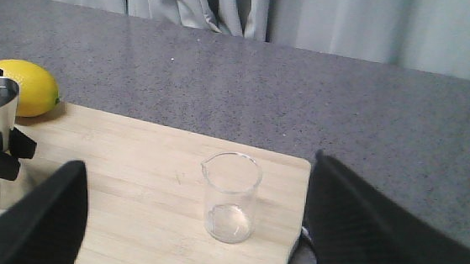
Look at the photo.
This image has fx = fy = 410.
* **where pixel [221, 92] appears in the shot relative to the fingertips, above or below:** Above.
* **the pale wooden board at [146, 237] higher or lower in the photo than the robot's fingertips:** Lower.
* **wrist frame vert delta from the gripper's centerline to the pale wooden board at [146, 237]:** Down by 18 centimetres.
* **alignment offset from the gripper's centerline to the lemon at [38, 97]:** Left by 18 centimetres, down by 11 centimetres.
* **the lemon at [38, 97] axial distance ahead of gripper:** 32 centimetres.
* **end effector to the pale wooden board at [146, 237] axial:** 18 centimetres.
